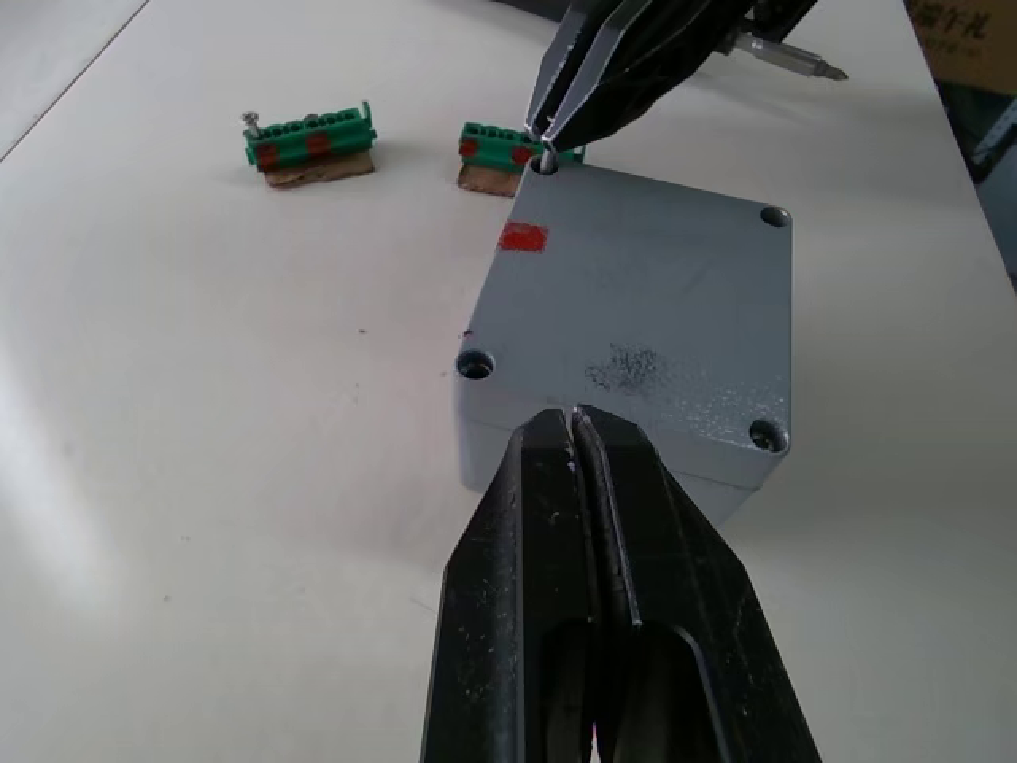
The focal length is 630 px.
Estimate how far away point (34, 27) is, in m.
0.289
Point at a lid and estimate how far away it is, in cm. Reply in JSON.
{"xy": [636, 302], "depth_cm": 14.6}
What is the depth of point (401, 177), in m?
0.249
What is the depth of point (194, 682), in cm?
14.6
